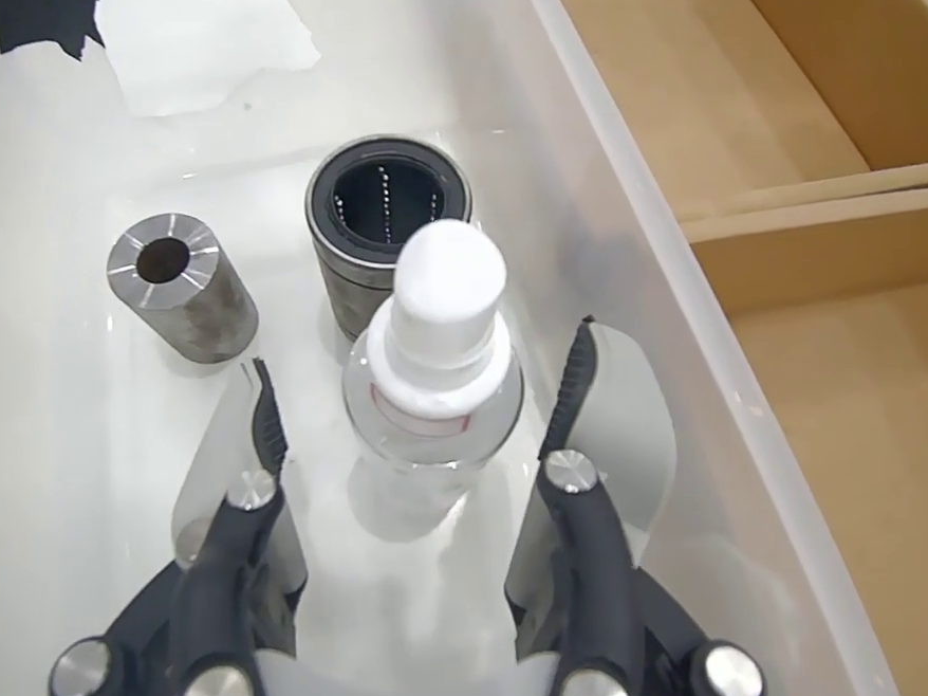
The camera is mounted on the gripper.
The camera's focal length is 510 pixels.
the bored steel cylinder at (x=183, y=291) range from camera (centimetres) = 17
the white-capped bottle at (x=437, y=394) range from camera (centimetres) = 9
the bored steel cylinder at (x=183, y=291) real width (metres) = 0.04
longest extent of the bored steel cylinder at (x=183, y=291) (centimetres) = 6
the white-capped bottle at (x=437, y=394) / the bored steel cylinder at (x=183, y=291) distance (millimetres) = 115
